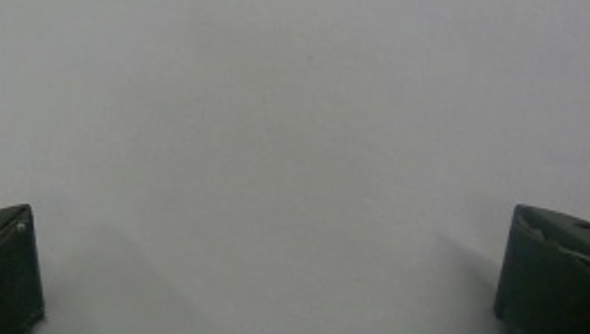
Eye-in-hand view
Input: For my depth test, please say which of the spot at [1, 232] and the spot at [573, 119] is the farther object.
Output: spot at [573, 119]
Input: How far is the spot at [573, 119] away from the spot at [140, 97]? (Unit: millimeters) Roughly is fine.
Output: 114
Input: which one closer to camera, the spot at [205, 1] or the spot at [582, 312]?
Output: spot at [582, 312]
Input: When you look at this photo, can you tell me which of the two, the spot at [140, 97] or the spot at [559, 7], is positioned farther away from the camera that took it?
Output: spot at [559, 7]
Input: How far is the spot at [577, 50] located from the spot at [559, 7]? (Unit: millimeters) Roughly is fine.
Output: 15
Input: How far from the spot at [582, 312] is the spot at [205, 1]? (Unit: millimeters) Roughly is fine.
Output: 117
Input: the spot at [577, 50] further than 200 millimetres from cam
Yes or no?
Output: No.
